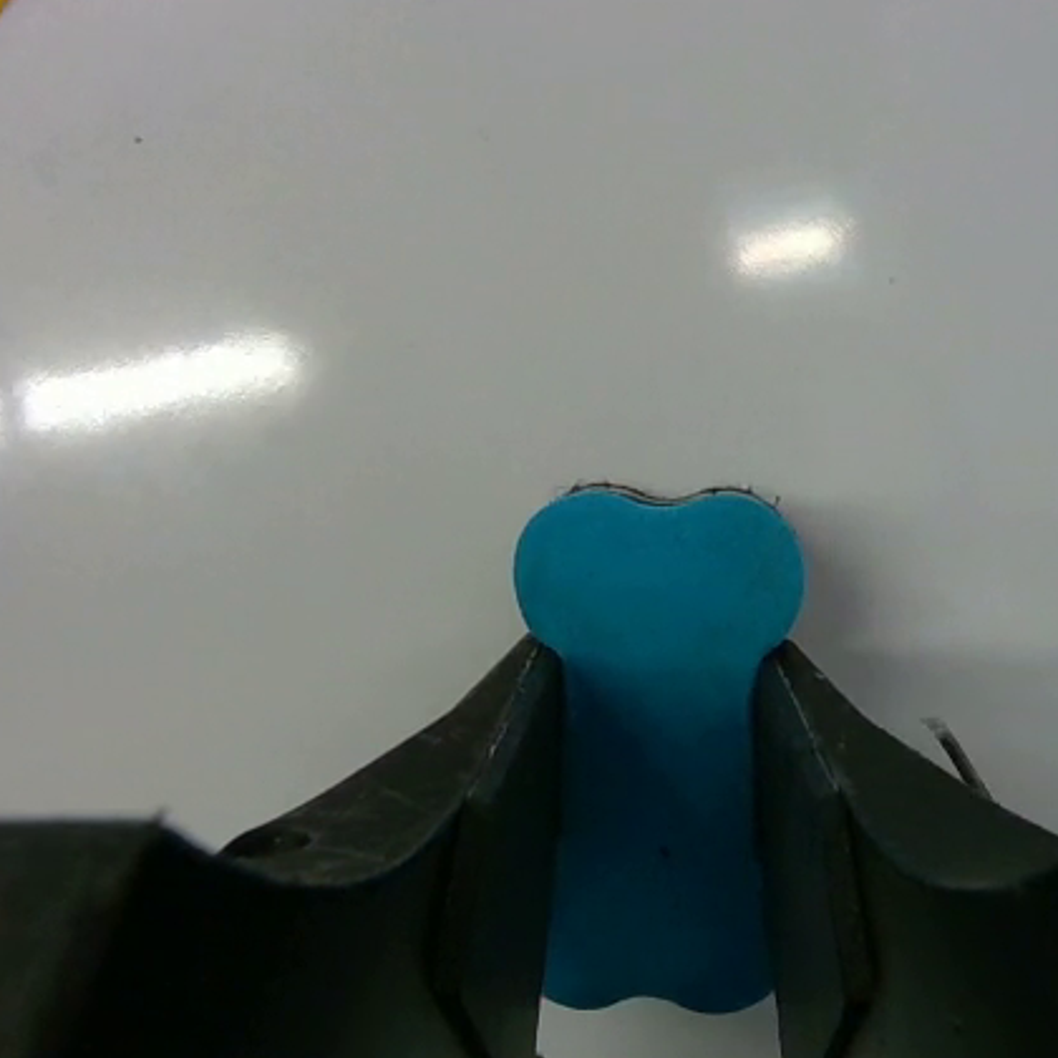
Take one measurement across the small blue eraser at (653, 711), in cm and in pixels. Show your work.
True size ~ 6.8 cm
Opposite edges: (643, 996), (662, 500)
Size in the image = sqrt((662 - 643)**2 + (996 - 500)**2) = 496 px
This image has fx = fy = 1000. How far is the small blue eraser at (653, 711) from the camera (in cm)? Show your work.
Depth = focal length * true size / size in the image = 1000 * 6.8 / 496 = 13.7 cm
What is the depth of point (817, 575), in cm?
16.1
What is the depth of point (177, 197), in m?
0.166
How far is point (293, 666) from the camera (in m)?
0.172
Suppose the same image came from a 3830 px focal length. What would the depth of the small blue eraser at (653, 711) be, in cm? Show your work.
Depth = focal length * true size / size in the image = 3830 * 6.8 / 496 = 52.5 cm
